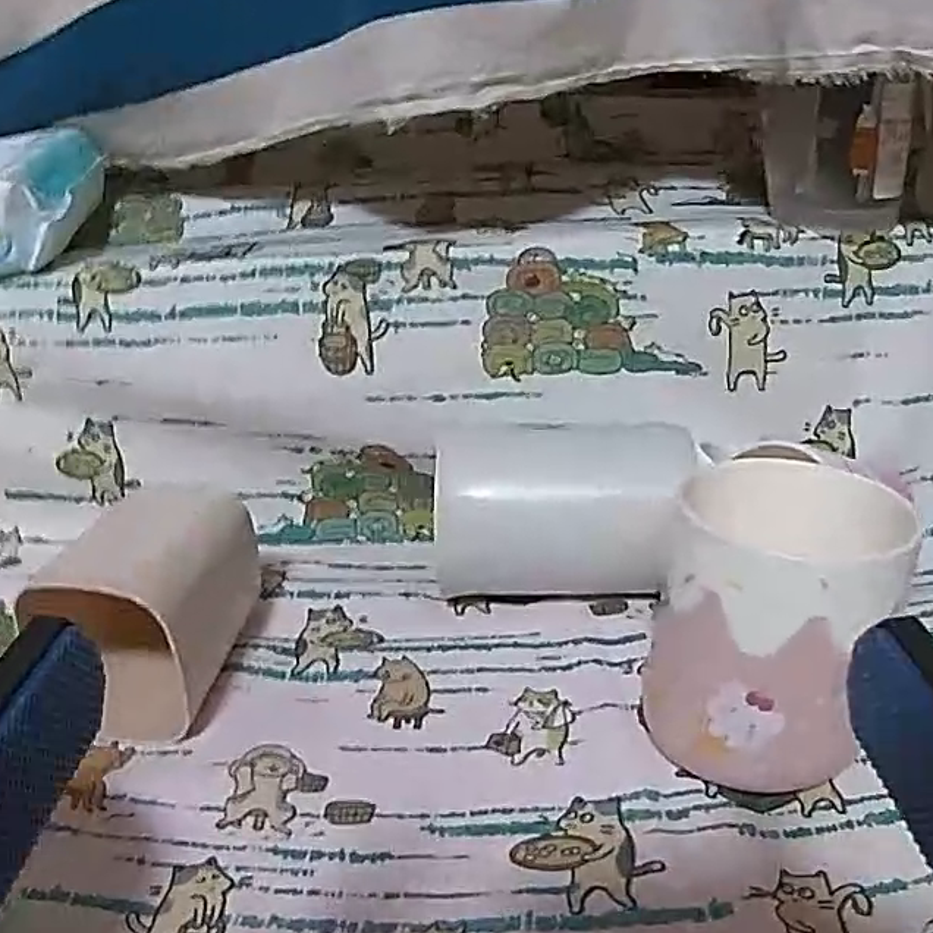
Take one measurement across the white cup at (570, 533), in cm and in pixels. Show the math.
Physical span ≈ 7.4 cm
Opposite edges: (570, 424), (570, 596)
Span in pixels = 596 − 424 = 172 px
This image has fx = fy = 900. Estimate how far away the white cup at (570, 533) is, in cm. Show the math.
Distance from the camera = focal length × physical span / span in pixels = 900 × 7.4 / 172 = 38.7 cm
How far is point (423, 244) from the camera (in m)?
0.435
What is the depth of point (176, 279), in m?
0.423
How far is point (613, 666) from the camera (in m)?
0.338
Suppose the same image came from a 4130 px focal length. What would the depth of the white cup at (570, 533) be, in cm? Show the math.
Distance from the camera = focal length × physical span / span in pixels = 4130 × 7.4 / 172 = 177.7 cm
